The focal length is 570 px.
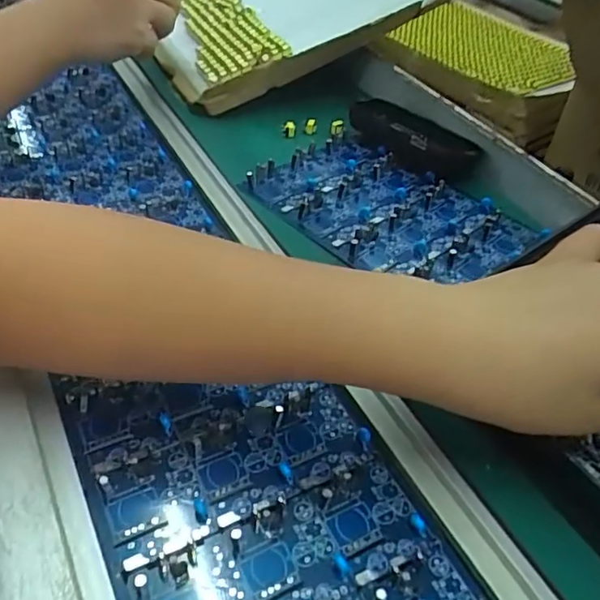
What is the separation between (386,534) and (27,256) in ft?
0.649

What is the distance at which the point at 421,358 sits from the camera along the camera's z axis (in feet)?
0.748

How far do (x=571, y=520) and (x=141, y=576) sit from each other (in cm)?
18.7

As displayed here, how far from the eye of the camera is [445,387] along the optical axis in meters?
0.232

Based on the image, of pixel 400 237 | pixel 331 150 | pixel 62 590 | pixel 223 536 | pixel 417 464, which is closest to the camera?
pixel 62 590

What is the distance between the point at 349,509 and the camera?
0.870 ft

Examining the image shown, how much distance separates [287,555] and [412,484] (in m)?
0.070

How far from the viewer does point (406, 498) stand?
27.3 cm

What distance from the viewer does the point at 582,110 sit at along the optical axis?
1.957 ft

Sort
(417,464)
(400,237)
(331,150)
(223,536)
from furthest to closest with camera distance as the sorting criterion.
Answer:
(331,150)
(400,237)
(417,464)
(223,536)

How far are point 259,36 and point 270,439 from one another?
389 millimetres

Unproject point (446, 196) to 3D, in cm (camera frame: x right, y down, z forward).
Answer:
(10.7, -7.6, 42.0)

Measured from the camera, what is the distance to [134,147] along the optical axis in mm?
464

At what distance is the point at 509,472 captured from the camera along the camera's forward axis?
0.879ft

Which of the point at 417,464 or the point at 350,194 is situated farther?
the point at 350,194

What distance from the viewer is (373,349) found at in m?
0.232

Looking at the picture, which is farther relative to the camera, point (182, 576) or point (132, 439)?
point (132, 439)

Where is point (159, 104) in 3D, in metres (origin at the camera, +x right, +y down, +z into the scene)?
(-0.123, -0.172, 0.503)

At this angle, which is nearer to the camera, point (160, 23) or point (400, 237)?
point (400, 237)

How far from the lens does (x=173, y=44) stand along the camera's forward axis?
22.27 inches

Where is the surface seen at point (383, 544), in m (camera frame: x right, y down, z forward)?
(0.037, 0.109, 0.256)

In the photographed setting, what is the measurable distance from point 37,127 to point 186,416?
0.313 metres

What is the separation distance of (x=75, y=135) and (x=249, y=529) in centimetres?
36.1
